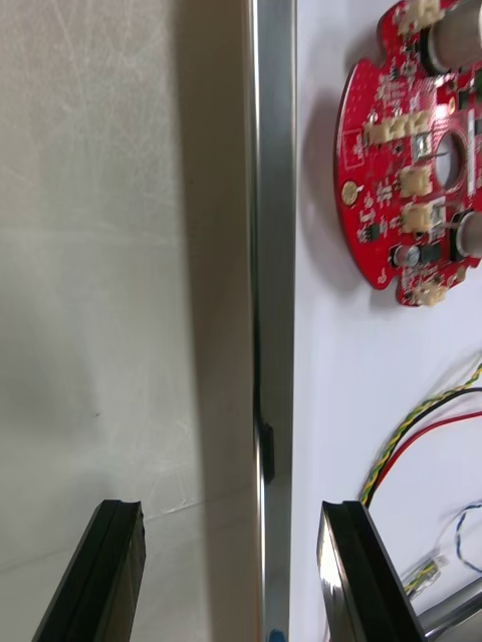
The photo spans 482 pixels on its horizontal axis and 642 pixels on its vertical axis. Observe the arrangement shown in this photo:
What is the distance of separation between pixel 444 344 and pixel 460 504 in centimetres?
10.8

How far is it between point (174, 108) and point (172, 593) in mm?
165

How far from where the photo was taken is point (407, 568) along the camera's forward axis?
214mm

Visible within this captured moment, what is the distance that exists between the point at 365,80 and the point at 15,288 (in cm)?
10.6

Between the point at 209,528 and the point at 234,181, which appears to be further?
the point at 209,528

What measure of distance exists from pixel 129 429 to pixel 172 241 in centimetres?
5.9

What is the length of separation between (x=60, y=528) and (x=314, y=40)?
0.163 meters

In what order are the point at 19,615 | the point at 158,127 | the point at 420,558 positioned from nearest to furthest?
the point at 158,127 → the point at 19,615 → the point at 420,558

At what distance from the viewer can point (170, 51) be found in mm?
97

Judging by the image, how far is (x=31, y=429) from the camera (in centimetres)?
10.9

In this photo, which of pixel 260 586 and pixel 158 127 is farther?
pixel 260 586

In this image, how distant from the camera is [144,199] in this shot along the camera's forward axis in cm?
10.5

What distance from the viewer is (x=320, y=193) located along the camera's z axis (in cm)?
12.5

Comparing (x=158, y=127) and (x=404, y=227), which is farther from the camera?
(x=404, y=227)

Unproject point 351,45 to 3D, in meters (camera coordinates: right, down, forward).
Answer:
(0.035, -0.081, 0.116)

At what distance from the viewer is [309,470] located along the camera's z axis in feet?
0.523

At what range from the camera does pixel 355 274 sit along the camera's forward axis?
0.461ft

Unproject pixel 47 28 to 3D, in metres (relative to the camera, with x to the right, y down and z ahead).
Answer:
(-0.041, -0.065, 0.087)

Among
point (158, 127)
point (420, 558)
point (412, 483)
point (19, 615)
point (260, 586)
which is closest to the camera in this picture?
point (158, 127)

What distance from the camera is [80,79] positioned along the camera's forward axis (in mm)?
92

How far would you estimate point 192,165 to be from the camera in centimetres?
10.7

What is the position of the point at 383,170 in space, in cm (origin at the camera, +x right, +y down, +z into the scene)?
(4.4, -4.4, 11.5)

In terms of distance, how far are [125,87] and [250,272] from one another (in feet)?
0.186
